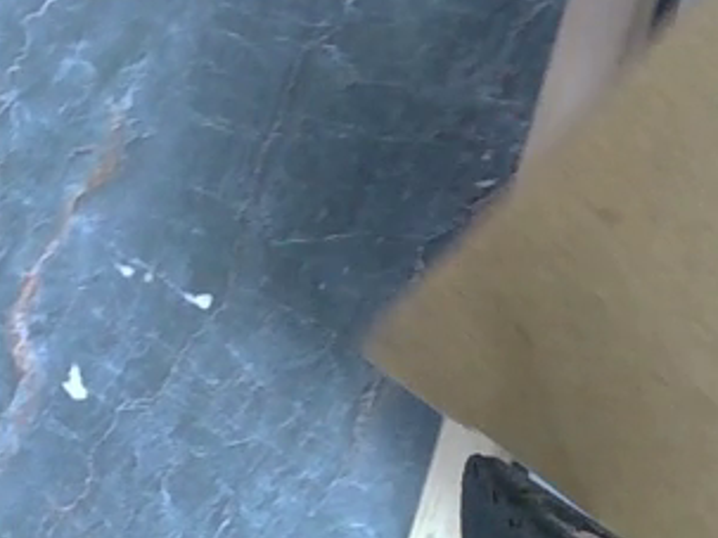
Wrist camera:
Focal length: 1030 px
the point at (x=548, y=48) to the point at (x=112, y=354) straight line (inches) ... 5.8
the point at (x=209, y=425) distance to camera (inches) ... 11.6
the point at (x=112, y=354) distance from viewpoint (inches) ... 11.8
3D dist the point at (x=174, y=150) to the point at (x=354, y=366) (inches) ... 3.2
the point at (x=174, y=150) depth (inches) ... 11.5
est. distance the point at (x=453, y=46) to the point at (x=209, y=425) (inches) ... 4.9
depth at the point at (x=548, y=48) (inches) ... 10.9
